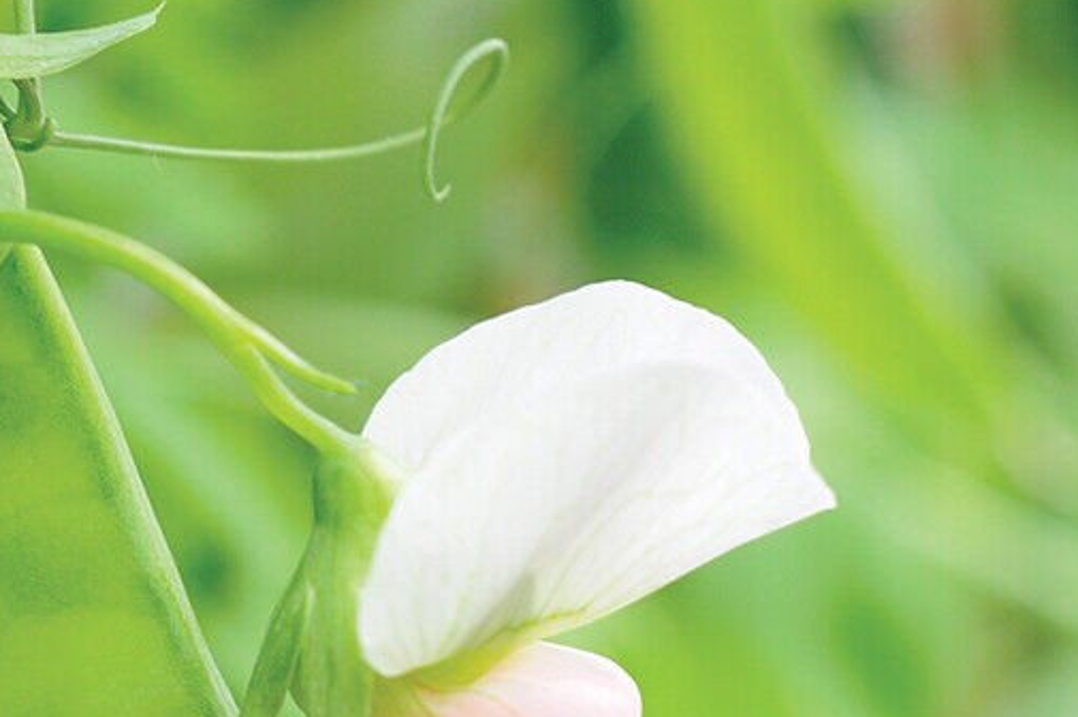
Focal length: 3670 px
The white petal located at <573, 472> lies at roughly 6 inches from the camera.
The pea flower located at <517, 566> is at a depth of 6 inches.
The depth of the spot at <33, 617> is 7 inches.
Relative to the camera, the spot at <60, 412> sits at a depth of 7 inches.
